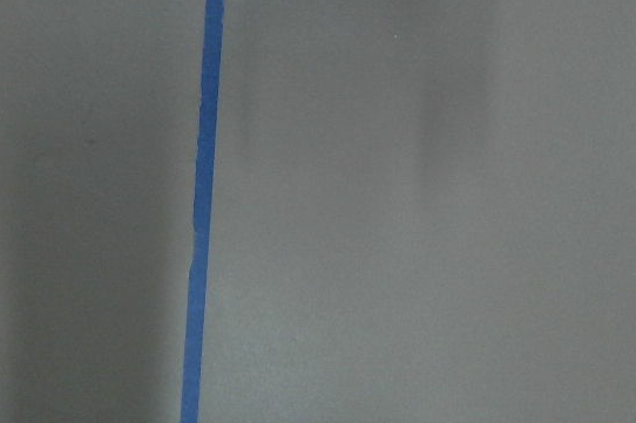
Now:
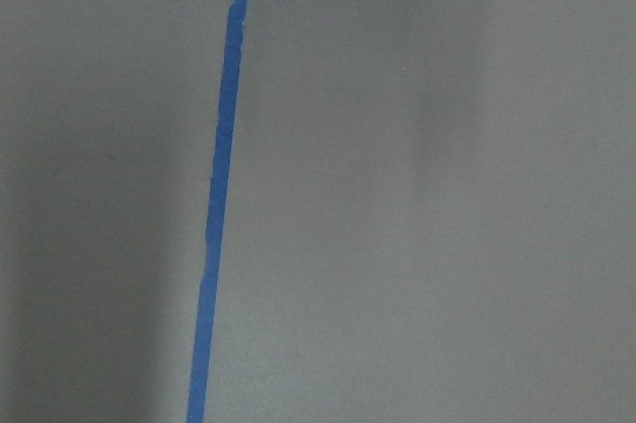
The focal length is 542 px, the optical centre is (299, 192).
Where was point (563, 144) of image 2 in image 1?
[569, 112]
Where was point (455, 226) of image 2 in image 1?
[455, 202]
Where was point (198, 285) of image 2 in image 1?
[188, 271]
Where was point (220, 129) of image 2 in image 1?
[203, 108]
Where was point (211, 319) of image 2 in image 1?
[203, 306]
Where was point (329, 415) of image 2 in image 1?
[328, 401]
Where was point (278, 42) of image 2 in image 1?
[262, 13]
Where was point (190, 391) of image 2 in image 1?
[184, 381]
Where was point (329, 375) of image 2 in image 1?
[326, 360]
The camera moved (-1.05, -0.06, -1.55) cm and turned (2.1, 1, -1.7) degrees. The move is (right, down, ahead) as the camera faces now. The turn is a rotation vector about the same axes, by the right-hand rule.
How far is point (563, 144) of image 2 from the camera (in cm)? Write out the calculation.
In image 1: (569, 112)
Lens distortion: small
Corrected for the turn = (569, 112) rotated by (-2.1, -1, 1.7) degrees = (558, 141)
Disparity in x = 558 − 563 = -5 px, too small to triangulate
Depth ≈ 32.5 cm
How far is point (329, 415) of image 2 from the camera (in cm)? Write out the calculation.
In image 1: (328, 401)
Lens distortion: small
Corrected for the turn = (328, 401) rotated by (-2.1, -1, 1.7) degrees = (312, 425)
Disparity in x = 312 − 329 = -17 px
Pixels from centre = 312 − 299 = 13 px
Depth = (focal length × move right − pixels from centre × move ahead) ÷ disparity = (542 × (-1.05) − 13 × (-1.55)) ÷ (-17) = (-569.1 − (-20.15)) ÷ (-17) = -548.95 ÷ (-17) = 32.3 cm
